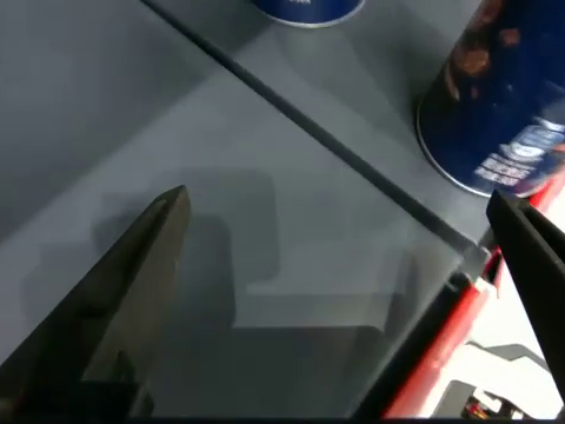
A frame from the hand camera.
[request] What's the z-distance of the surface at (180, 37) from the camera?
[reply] ~18.9 centimetres.
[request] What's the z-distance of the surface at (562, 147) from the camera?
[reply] ~12.2 centimetres.
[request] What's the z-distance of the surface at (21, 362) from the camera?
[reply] ~7.3 centimetres.
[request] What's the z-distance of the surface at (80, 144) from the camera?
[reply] ~16.5 centimetres.
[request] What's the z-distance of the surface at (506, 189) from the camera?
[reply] ~15.2 centimetres.
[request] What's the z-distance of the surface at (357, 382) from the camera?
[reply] ~13.4 centimetres.
